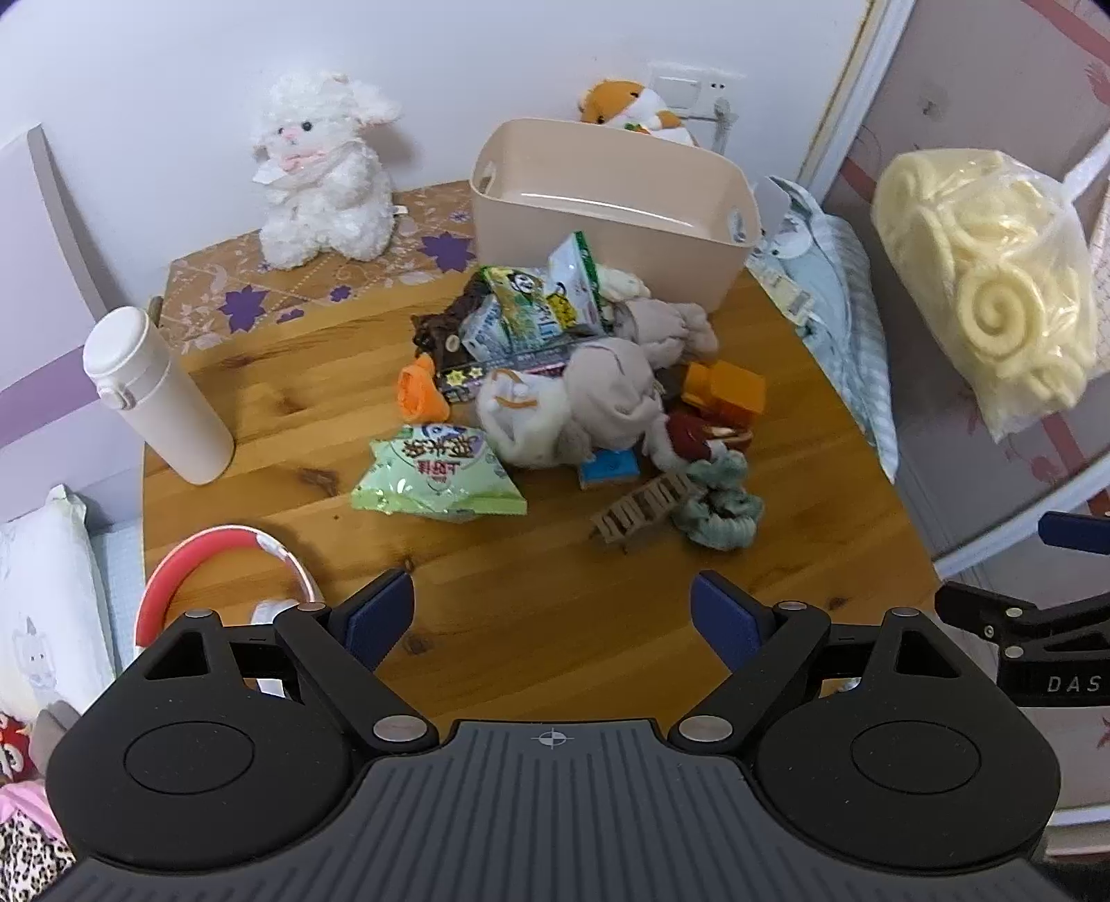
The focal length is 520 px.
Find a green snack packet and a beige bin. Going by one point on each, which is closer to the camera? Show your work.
Green snack packet: pixel (441, 471), depth ≈ 35.4 cm
Beige bin: pixel (657, 208), depth ≈ 59.5 cm
Comparison: 35.4 < 59.5
Answer: green snack packet
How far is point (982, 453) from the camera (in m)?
0.590
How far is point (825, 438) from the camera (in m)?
0.469
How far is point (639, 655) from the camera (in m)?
0.355
